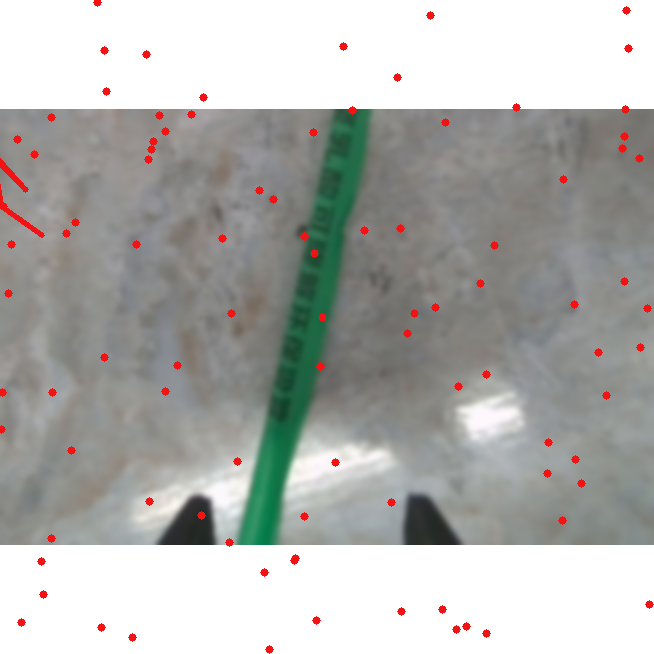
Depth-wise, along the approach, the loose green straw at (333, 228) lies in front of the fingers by four centimetres.
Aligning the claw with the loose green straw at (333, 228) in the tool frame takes zero centimetres right and five centimetres up.
